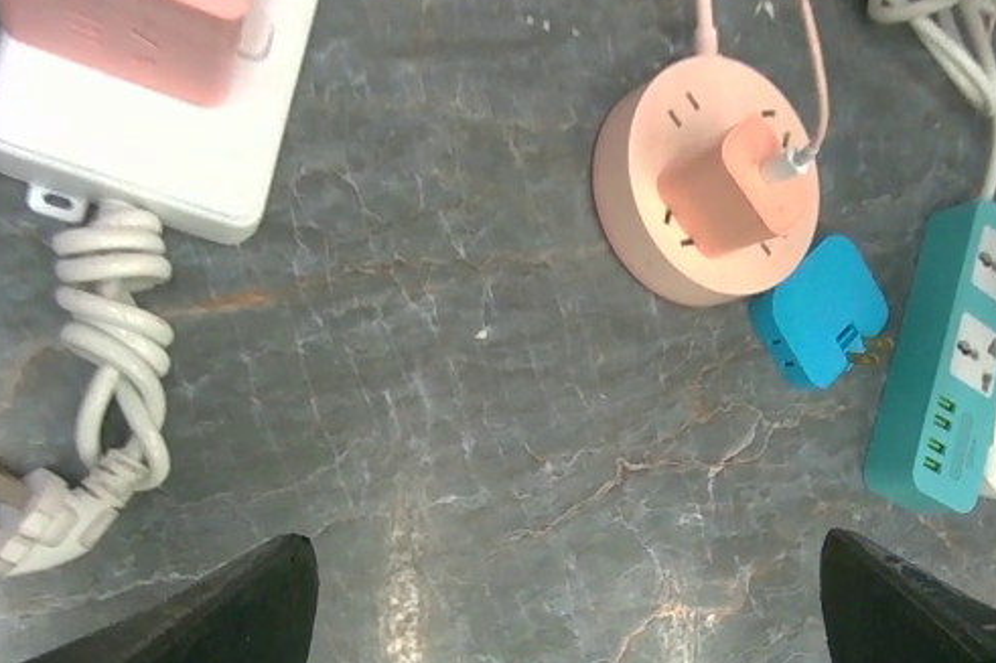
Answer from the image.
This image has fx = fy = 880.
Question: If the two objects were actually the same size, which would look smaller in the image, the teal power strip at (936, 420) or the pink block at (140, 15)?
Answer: the teal power strip

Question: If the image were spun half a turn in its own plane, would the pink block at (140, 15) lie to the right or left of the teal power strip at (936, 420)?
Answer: right

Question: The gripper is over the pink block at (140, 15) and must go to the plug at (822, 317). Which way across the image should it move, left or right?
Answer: right

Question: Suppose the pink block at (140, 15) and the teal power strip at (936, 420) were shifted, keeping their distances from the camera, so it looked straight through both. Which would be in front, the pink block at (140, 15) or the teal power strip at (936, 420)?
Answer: the pink block

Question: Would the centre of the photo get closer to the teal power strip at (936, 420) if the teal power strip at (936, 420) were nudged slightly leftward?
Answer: yes

